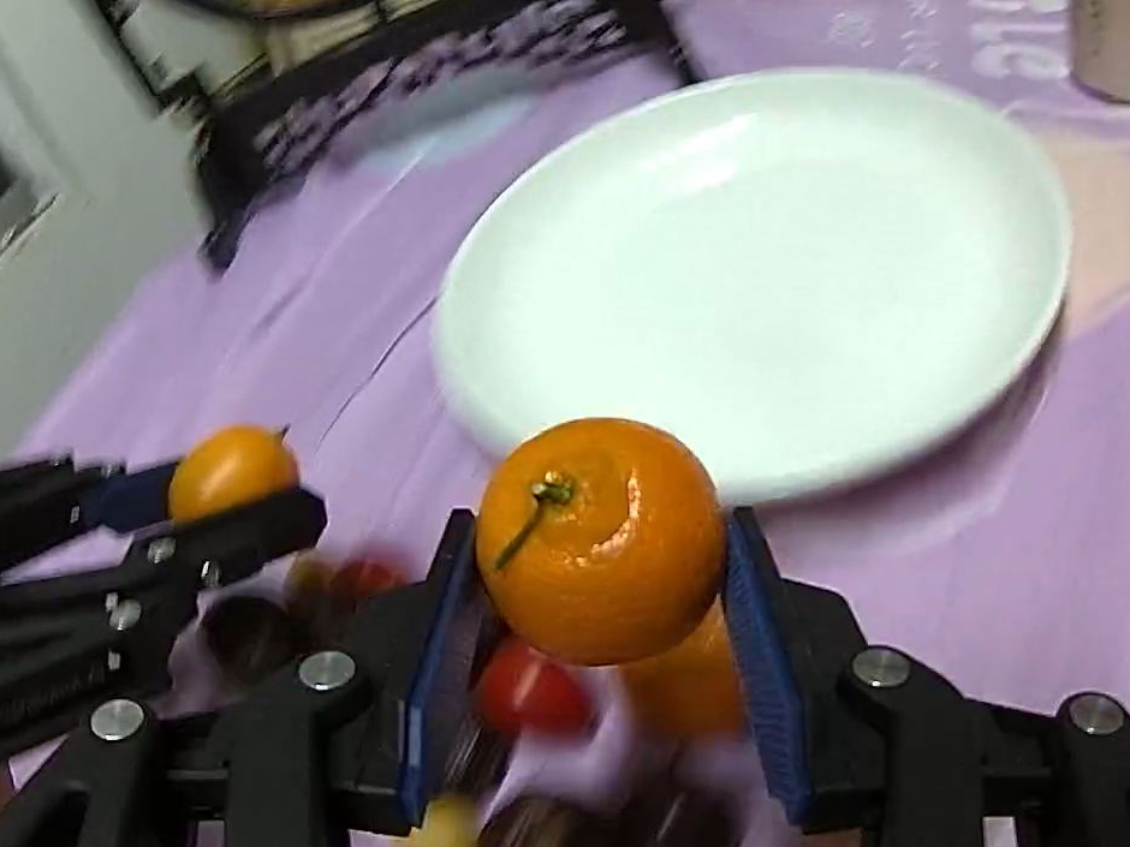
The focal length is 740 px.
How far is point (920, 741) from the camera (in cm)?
6.2
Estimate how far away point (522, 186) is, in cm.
36.2
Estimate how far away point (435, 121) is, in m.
0.568
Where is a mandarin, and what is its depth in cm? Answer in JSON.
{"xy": [601, 525], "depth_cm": 10.6}
